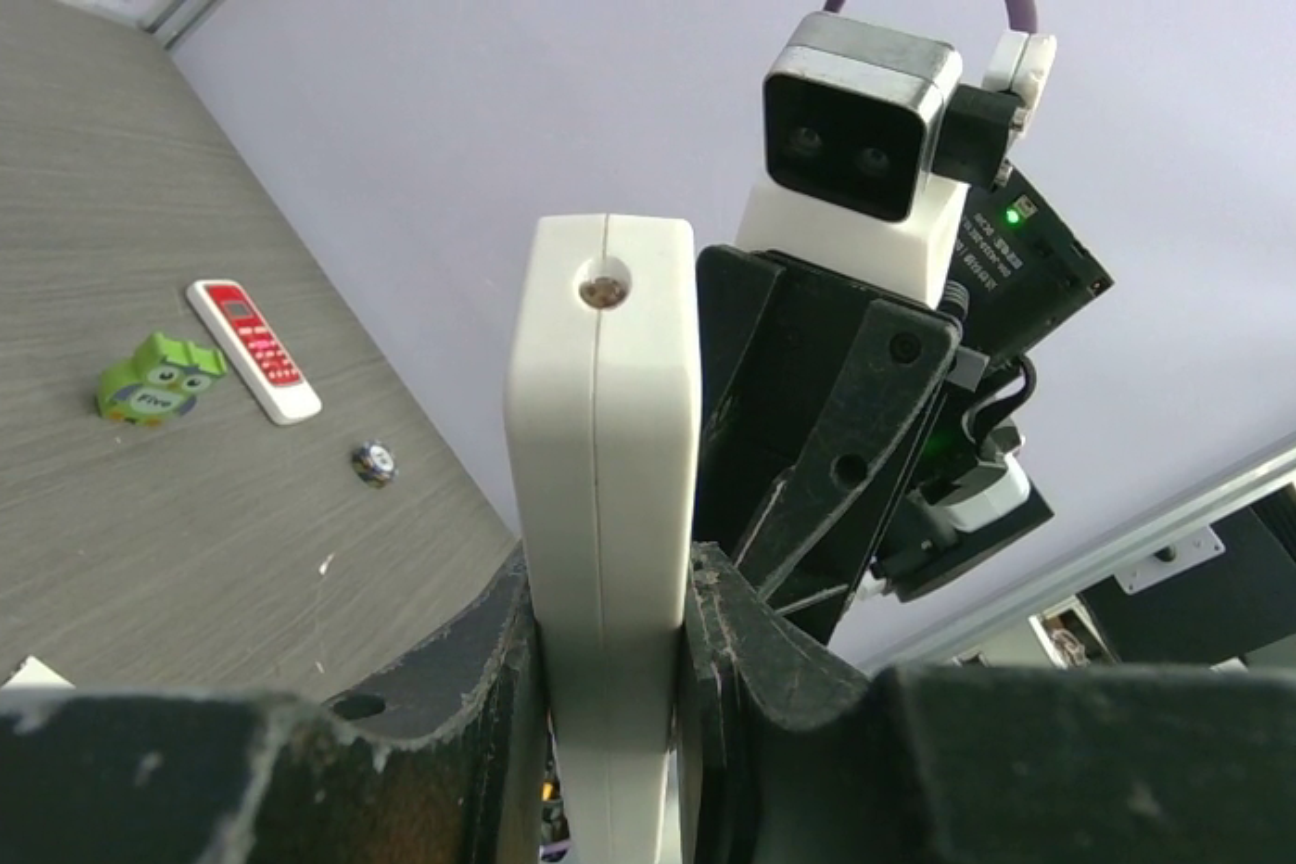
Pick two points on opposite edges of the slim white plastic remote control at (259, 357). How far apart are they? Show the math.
Real span ≈ 13.5 cm
Edge pixels: (207, 281), (302, 420)
Span in pixels = √((302 - 207)² + (420 - 281)²) = 168 px
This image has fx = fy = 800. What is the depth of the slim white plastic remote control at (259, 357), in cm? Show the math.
Distance from the camera = focal length × real span / span in pixels = 800 × 13.5 / 168 = 64.3 cm
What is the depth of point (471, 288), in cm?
86.4
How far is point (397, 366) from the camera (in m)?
0.894
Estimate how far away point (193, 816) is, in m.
0.031
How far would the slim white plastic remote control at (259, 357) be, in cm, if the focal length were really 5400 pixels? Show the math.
Distance from the camera = focal length × real span / span in pixels = 5400 × 13.5 / 168 = 433.9 cm
